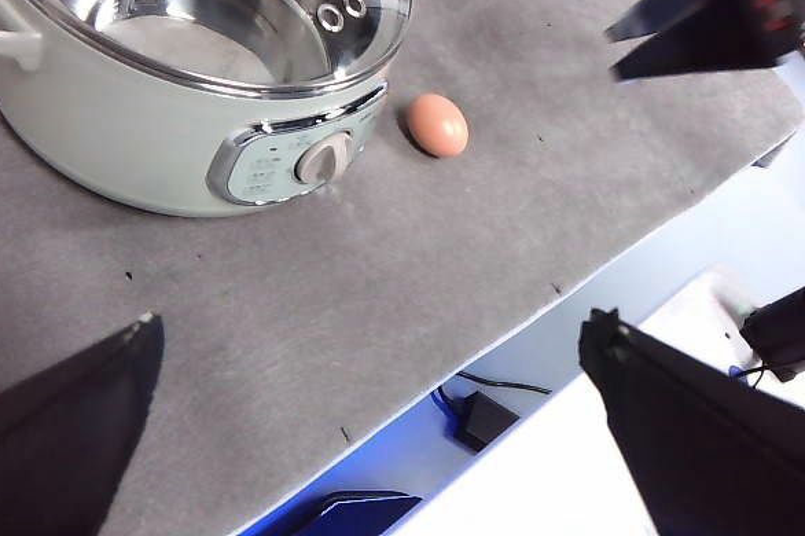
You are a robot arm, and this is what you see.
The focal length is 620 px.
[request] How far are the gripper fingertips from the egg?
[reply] 40.2cm
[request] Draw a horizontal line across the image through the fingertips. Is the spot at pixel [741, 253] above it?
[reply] Yes
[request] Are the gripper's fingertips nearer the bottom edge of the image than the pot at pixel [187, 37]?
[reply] Yes
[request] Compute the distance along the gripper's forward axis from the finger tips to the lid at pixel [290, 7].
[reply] 37.3cm
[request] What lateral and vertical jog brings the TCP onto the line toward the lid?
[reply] Left: 6.3cm, up: 4.8cm
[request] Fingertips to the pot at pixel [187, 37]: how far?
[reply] 39.5cm
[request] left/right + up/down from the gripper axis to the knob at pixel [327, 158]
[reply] Left: 2.8cm, down: 2.9cm
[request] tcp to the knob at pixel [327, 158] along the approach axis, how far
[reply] 23.5cm
